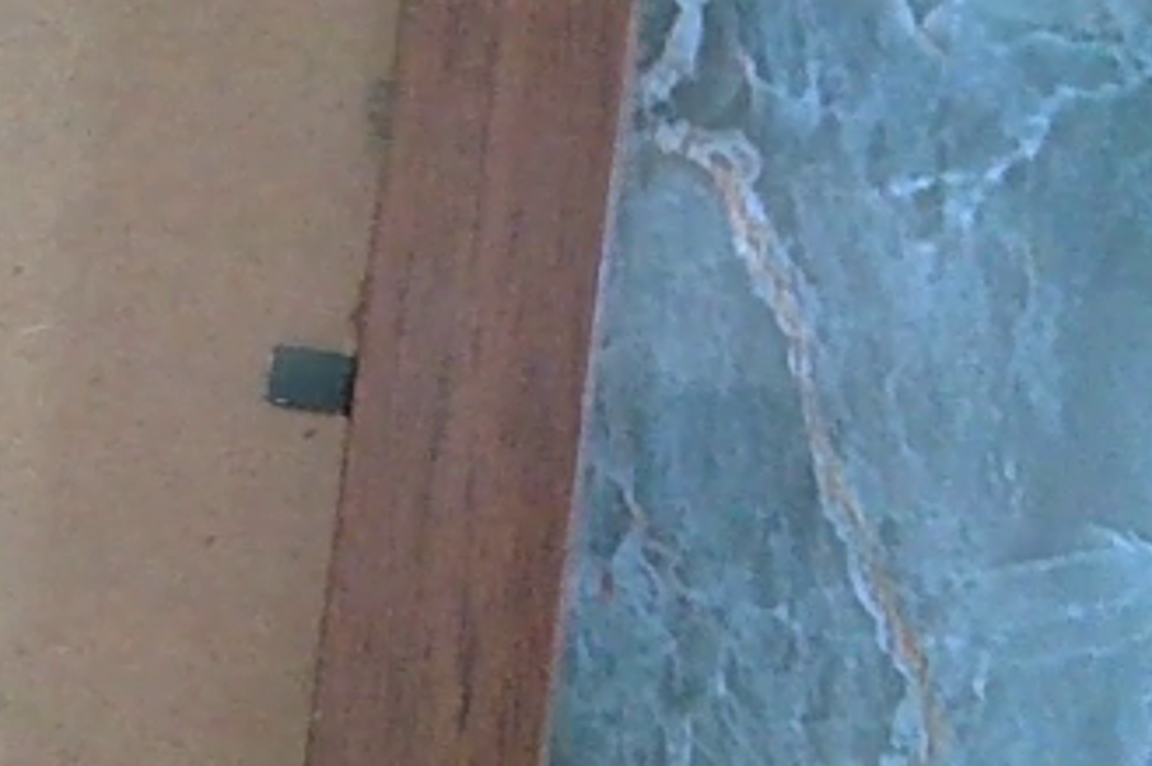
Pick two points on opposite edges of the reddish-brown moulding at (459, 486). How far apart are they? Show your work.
Physical size ≈ 1.5 cm
Endpoints: (345, 473), (571, 500)
Apparent size = √((571 − 345)² + (500 − 473)²) = 228 px
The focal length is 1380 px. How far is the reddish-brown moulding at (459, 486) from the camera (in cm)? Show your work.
Distance from the camera = focal length × physical size / apparent size = 1380 × 1.5 / 228 = 9.1 cm
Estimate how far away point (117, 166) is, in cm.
10.5
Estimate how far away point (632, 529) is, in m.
0.100
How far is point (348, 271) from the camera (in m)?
0.101
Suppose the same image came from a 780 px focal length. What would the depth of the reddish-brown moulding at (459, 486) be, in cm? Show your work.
Distance from the camera = focal length × physical size / apparent size = 780 × 1.5 / 228 = 5.1 cm
